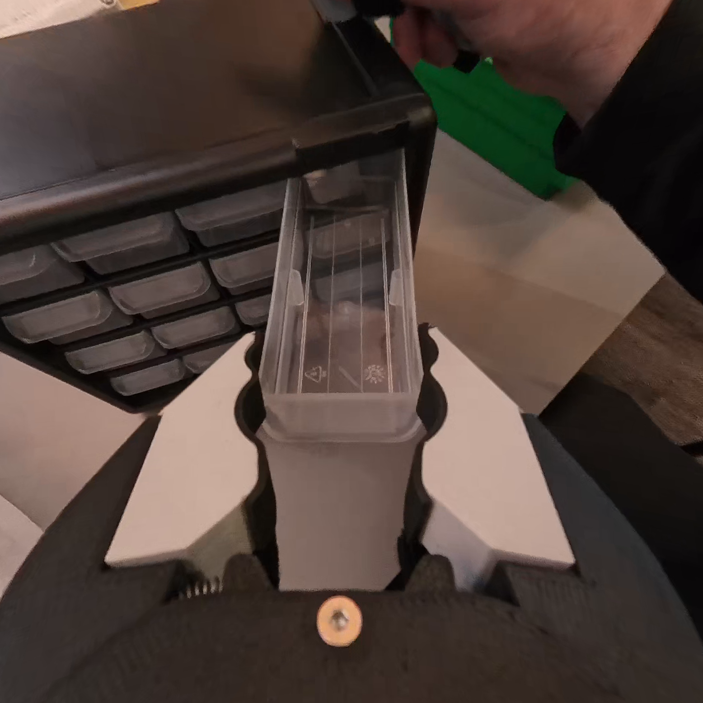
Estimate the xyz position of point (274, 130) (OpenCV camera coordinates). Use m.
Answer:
(-0.034, -0.097, 0.165)

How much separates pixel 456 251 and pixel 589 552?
38.0 centimetres

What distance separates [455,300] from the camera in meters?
0.378

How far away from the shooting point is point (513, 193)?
1.443 ft

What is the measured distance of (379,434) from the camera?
5.40 inches

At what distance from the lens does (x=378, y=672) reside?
0.043 m

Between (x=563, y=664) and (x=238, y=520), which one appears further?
(x=238, y=520)

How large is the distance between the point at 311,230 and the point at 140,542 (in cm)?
15.9

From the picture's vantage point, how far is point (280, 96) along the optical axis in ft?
0.576

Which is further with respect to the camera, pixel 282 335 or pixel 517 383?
pixel 517 383

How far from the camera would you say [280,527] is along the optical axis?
288 mm

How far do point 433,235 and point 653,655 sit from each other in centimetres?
41.0

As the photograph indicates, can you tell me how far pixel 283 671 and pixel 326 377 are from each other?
115 millimetres

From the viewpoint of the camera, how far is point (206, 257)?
0.694 feet

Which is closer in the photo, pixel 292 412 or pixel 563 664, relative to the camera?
pixel 563 664

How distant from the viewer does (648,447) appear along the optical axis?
327 millimetres

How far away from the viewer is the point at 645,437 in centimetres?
33.5

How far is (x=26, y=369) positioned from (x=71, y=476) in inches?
5.23

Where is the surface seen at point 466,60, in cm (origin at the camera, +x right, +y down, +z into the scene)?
(6.8, -17.3, 22.8)

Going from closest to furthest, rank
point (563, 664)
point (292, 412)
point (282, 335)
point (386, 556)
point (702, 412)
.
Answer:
point (563, 664) < point (292, 412) < point (282, 335) < point (386, 556) < point (702, 412)

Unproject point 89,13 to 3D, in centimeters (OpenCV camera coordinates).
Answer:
(-21.6, -27.8, 30.8)

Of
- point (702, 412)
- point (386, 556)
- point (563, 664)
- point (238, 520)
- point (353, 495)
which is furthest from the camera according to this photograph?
point (702, 412)

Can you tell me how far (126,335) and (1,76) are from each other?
0.480ft
